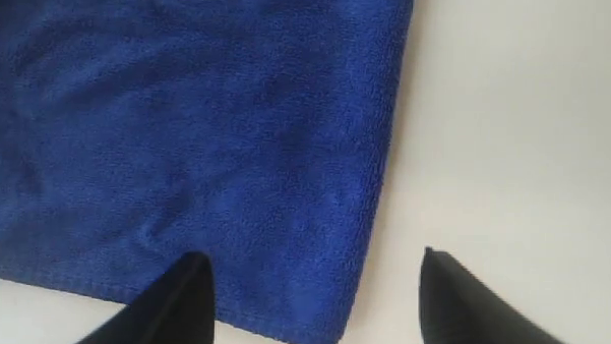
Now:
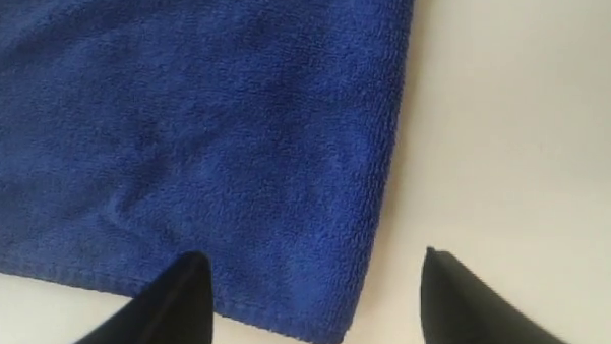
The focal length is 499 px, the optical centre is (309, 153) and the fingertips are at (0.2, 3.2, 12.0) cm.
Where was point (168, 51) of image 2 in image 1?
[198, 104]
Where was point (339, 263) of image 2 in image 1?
[334, 283]
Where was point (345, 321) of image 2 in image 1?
[338, 331]
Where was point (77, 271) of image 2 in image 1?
[110, 286]
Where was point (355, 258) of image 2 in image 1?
[347, 279]
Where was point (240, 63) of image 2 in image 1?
[257, 116]
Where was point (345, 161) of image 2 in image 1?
[341, 198]
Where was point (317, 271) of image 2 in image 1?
[316, 289]
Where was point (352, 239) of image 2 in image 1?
[345, 263]
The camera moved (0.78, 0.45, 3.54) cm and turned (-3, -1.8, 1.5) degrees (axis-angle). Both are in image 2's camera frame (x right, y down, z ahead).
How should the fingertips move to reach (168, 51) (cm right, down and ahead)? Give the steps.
Same point in image 1: (198, 104)
Lens distortion: small
Corrected for the turn = (198, 104) rotated by (3, 1.8, -1.5) degrees = (212, 81)
Disparity in x = 212 - 168 = 44 px
Pixels from centre = 212 - 309 = -97 px
Depth = (focal length · move right - pixels from centre · move ahead) / disparity = (499 · 0.78 - (-97) · 3.54) / 44 = (389.22 - (-343.38)) / 44 = 732.6 / 44 = 16.7 cm
Right of the camera = (x - centre x) · depth / focal length = (168 - 309) · 16.7 / 499 = -4.7 cm
Down from the camera = (y - centre y) · depth / focal length = (51 - 153) · 16.7 / 499 = -3.4 cm
Offset = (right, down, depth) - fingertips = (-4.7, -3.4, 16.7) - (0.2, 3.2, 12.0) = (-4.9, -6.6, 4.7) cm
Would the fingertips close on that exact spot? no
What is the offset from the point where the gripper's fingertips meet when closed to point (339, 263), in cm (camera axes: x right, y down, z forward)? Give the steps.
Same point in image 1: (334, 283)
Lens distortion: small, but the shift is too small to rely on once the turn is undone
Estimated depth ≈ 16.1 cm
Right of the camera = (x - centre x) · depth / focal length = (339 - 309) · 16.1 / 499 = 1.0 cm
Down from the camera = (y - centre y) · depth / focal length = (263 - 153) · 16.1 / 499 = 3.5 cm
Offset = (right, down, depth) - fingertips = (1.0, 3.5, 16.1) - (0.2, 3.2, 12.0) = (0.8, 0.3, 4.1) cm
Would the fingertips close on that exact spot? no
